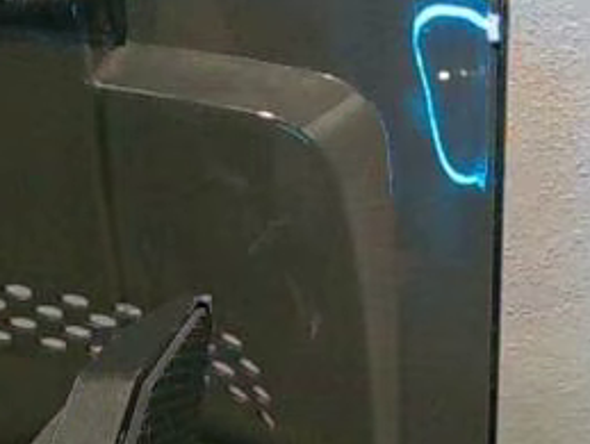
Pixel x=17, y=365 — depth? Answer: Roughly 33.8 cm.
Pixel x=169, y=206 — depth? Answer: Roughly 30.7 cm.
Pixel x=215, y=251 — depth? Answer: Roughly 30.4 cm.
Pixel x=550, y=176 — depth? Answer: Roughly 42.9 cm.
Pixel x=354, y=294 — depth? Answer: Roughly 28.8 cm.
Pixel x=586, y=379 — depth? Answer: Roughly 43.2 cm.
